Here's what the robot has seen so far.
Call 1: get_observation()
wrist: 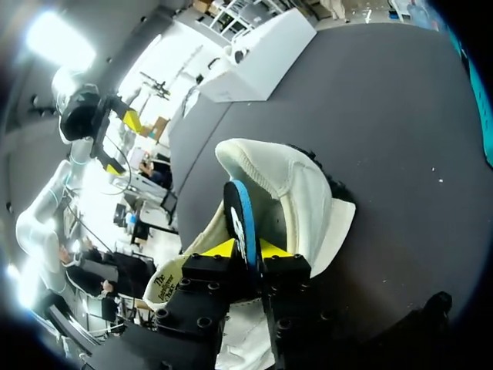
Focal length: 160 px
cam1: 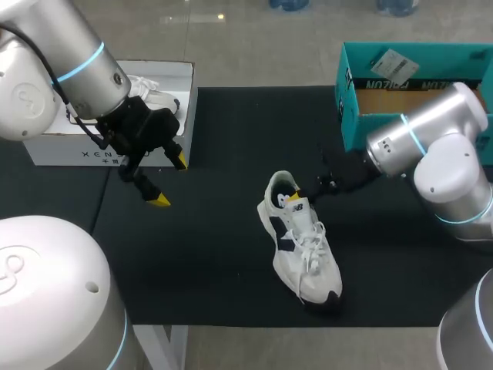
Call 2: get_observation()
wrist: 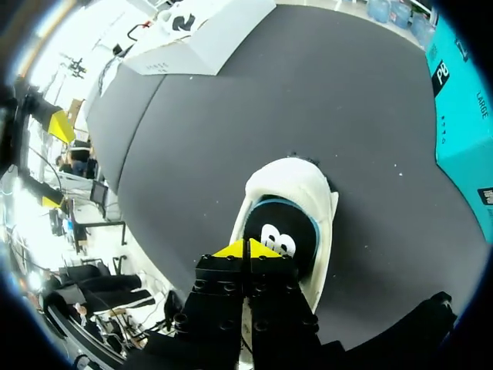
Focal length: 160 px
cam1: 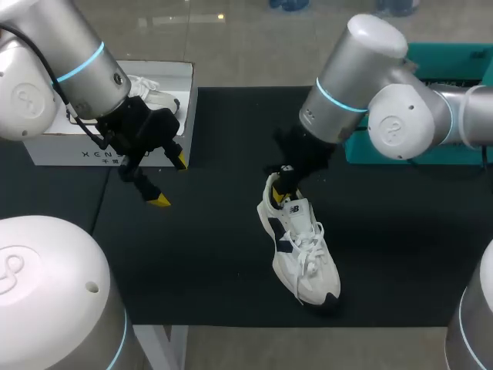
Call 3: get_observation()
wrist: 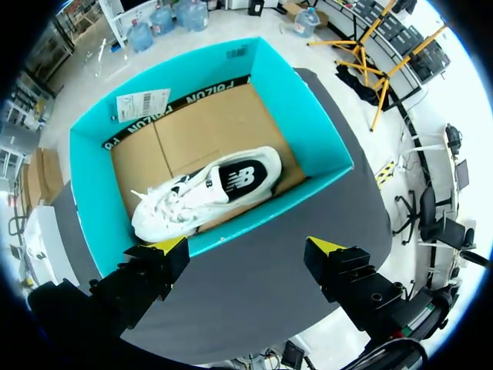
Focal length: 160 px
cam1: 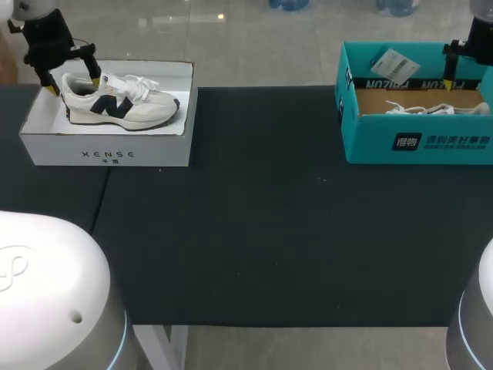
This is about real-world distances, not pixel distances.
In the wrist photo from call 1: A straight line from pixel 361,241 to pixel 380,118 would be 5.3 in long.
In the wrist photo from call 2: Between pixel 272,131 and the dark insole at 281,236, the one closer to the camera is the dark insole at 281,236.
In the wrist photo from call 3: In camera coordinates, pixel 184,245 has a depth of 3.9 in.
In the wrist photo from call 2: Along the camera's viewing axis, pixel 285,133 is 7.8 in out.
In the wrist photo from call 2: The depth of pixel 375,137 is 6.0 in.
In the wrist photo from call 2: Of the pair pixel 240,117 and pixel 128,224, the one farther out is pixel 128,224.
